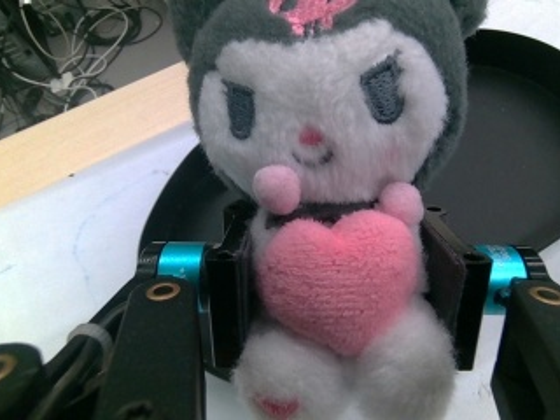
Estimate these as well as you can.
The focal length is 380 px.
Input: So how far away from us is point column 147, row 326 in this picture in cm?
Output: about 6.1 centimetres
Input: Of point column 210, row 233 and point column 223, row 65, which has the smaller depth?
Output: point column 223, row 65
Input: what's the real distance point column 223, row 65 to point column 524, row 235
[cm]
Output: about 22.1 centimetres
Input: Work out how far point column 30, row 21 is from the camera's viewpoint. [cm]
Output: about 119.0 centimetres
Input: Depth check: is point column 91, row 329 in front of point column 112, row 244 from the camera's point of view?
Output: yes
Input: Quick one: depth of point column 524, row 235 in cm?
Output: about 21.7 centimetres
